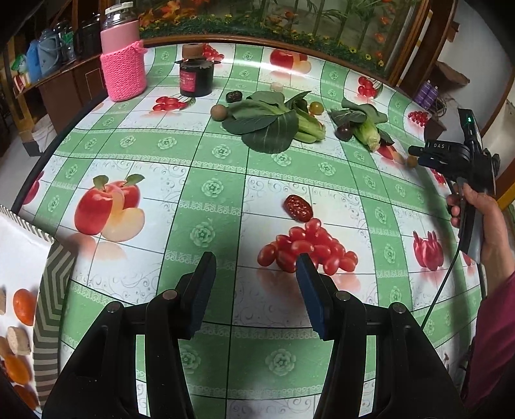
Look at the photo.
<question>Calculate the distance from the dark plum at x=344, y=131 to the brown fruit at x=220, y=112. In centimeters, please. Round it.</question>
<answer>18 centimeters</answer>
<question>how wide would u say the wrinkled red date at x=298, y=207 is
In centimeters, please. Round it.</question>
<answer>2 centimeters</answer>
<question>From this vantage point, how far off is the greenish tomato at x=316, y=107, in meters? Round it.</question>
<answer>0.29 meters</answer>
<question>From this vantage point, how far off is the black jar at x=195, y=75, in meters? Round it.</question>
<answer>0.24 meters</answer>
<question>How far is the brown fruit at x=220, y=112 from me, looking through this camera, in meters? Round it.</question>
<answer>0.23 meters</answer>
